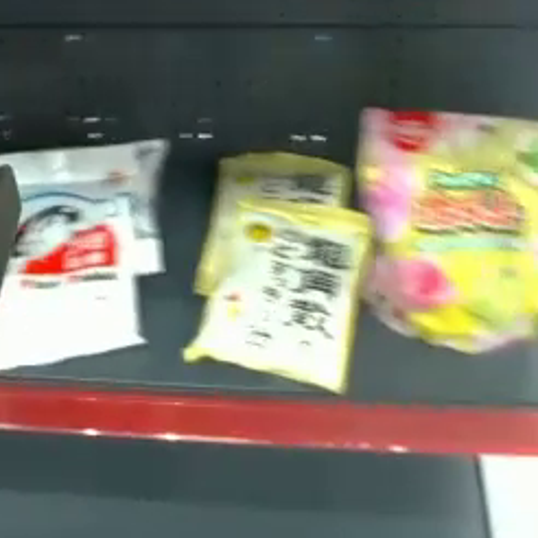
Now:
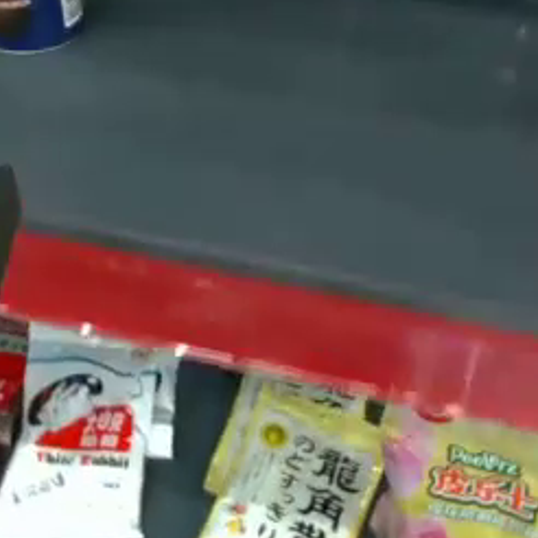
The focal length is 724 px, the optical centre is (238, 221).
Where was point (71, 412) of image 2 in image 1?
[50, 240]
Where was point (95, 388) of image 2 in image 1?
[71, 216]
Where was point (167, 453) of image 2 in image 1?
[155, 267]
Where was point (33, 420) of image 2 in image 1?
[14, 254]
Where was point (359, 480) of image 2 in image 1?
[347, 257]
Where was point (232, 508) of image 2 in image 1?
[227, 298]
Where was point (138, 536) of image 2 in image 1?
[140, 341]
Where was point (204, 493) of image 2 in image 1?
[196, 295]
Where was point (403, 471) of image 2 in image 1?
[388, 213]
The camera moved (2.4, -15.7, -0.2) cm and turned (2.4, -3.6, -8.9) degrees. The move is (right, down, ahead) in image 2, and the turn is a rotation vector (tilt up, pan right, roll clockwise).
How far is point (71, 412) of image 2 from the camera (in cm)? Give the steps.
Match in image 1: (50, 240)
Lens distortion: small
Without the rotation = (50, 240) rotated by (-2.4, 3.6, 8.9) degrees = (94, 244)
Shift in y = 244 - 412 = -168 px
Pixels from centre = 244 - 221 = 23 px
Depth = (focal length × move down - pixels from centre × move ahead) / shift = (724 × (-15.7) - 23 × (-0.2)) / (-168) = (-11366.8 - (-4.6)) / (-168) = -11362.2 / (-168) = 67.6 cm
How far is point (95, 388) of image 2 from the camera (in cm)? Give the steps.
Match in image 1: (71, 216)
Lens distortion: small
Without the rotation = (71, 216) rotated by (-2.4, 3.6, 8.9) degrees = (119, 224)
Shift in y = 224 - 388 = -164 px
Pixels from centre = 224 - 221 = 3 px
Depth = (focal length × move down - pixels from centre × move ahead) / shift = (724 × (-15.7) - 3 × (-0.2)) / (-164) = (-11366.8 - (-0.6)) / (-164) = -11366.2 / (-164) = 69.3 cm
